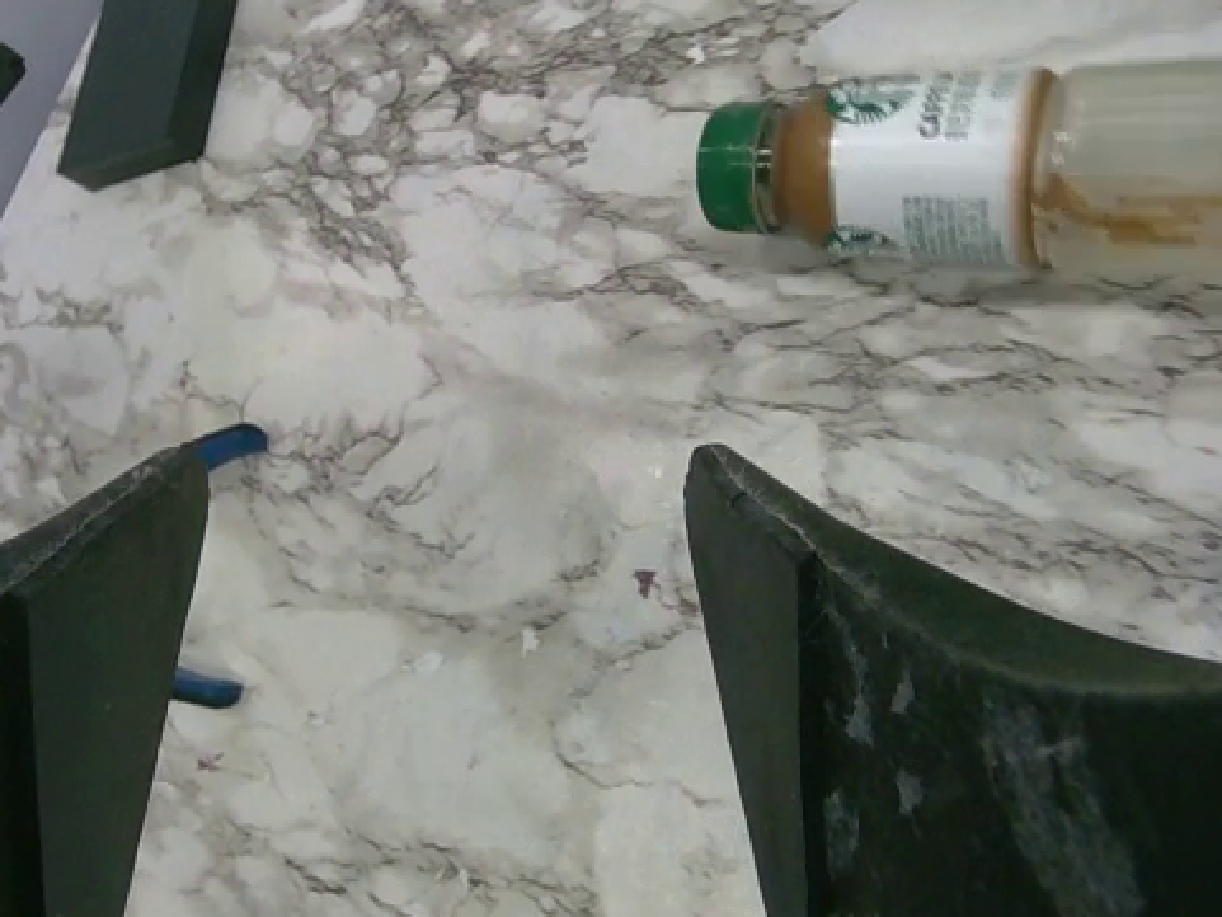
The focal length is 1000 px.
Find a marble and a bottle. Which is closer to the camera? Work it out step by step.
Marble: at (435, 260), depth ~ 41.7 cm
Bottle: at (1101, 168), depth ~ 23.8 cm
Compare the depths: 23.8 < 41.7
Answer: bottle
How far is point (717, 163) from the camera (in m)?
0.297
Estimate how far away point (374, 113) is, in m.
0.470
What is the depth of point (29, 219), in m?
0.625
